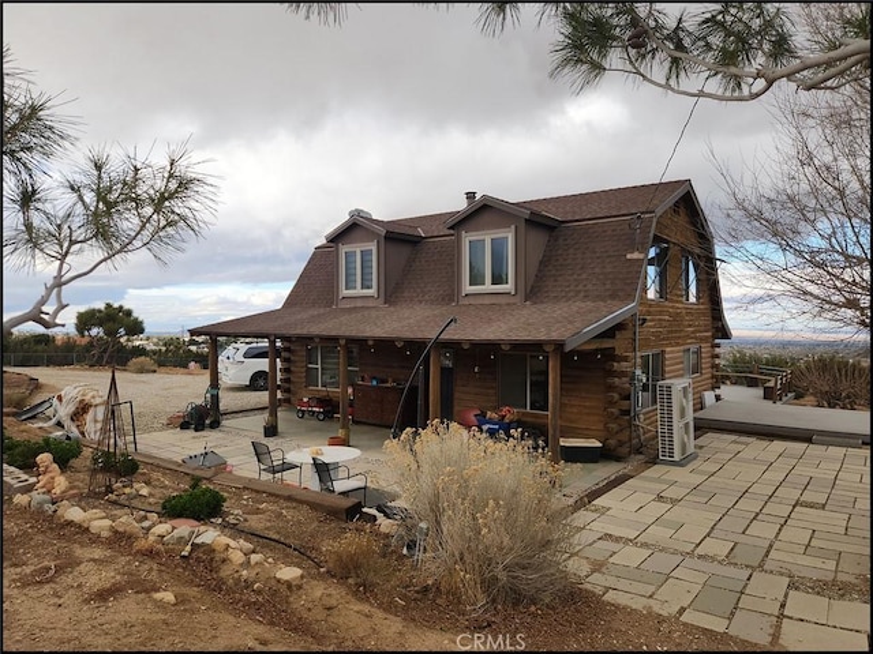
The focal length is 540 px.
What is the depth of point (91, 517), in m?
5.39
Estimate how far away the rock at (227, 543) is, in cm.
468.4
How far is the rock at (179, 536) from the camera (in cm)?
495.3
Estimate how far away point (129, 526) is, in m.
5.13
